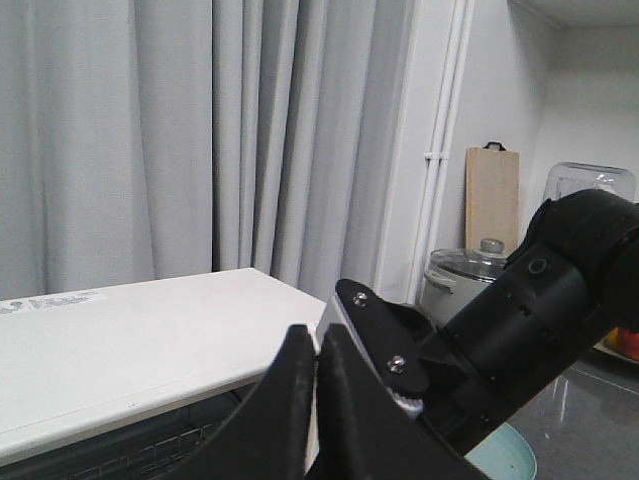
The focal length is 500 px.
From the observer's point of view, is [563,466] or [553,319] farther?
[563,466]

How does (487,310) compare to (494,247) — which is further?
(494,247)

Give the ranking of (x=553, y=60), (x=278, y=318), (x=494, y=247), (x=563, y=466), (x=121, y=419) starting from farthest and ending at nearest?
1. (x=553, y=60)
2. (x=494, y=247)
3. (x=563, y=466)
4. (x=278, y=318)
5. (x=121, y=419)

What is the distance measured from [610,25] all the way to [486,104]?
37.9cm

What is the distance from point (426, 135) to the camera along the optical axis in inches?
38.73

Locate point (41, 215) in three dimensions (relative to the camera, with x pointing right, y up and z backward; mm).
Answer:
(-295, 26, -534)

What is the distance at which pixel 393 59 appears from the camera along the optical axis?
2.721ft

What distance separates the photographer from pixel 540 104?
1286mm

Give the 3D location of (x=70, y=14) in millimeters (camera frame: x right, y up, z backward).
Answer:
(-248, 224, -491)

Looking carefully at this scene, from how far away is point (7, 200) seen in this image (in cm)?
51.6

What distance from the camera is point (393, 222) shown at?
96.3 cm

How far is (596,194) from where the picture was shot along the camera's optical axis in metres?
0.252

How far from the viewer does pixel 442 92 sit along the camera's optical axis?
0.975 m

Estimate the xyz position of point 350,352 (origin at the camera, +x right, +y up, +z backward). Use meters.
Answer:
(0.006, -0.022, -0.097)

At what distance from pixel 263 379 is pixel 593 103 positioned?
4.446 feet

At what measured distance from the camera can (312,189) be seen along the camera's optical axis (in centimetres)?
78.0

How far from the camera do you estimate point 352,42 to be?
29.64 inches

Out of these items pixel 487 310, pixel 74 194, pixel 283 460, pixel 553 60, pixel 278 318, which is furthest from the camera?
pixel 553 60

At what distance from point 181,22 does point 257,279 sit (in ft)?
1.007

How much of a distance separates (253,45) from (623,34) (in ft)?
3.186

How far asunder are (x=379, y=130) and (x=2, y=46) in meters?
0.556

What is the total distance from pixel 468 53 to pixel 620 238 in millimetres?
883
